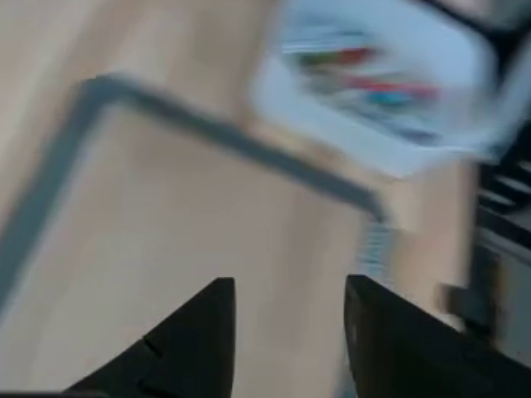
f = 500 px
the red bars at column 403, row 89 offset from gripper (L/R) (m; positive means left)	-0.141
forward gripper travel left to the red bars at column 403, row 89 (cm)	41.0
